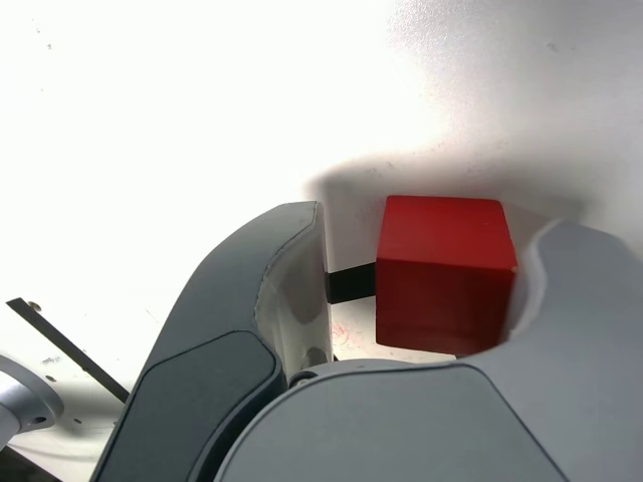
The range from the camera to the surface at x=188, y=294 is 8.7 cm.
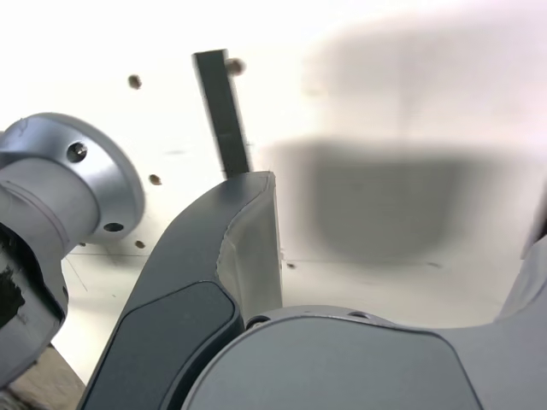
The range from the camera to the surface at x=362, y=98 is 17.8 cm.
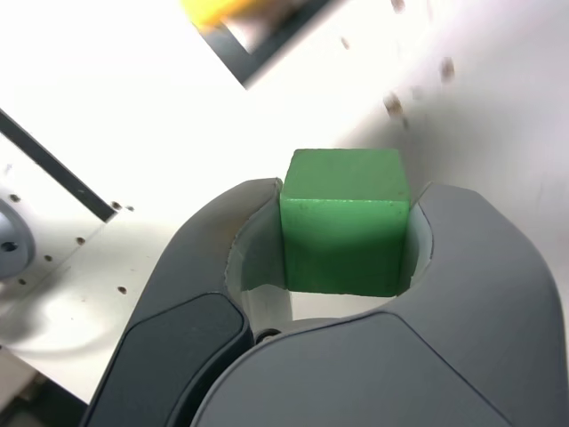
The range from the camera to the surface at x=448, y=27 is 21.7 cm.
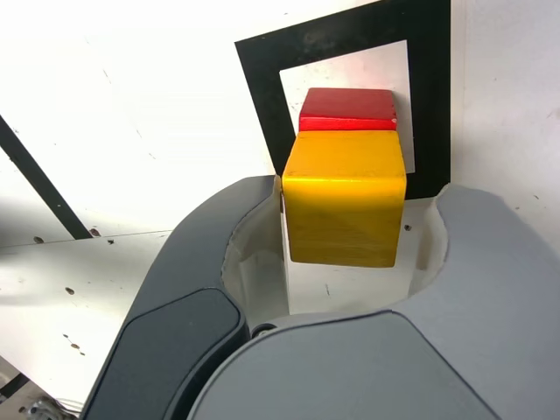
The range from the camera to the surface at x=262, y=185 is 11.1 cm.
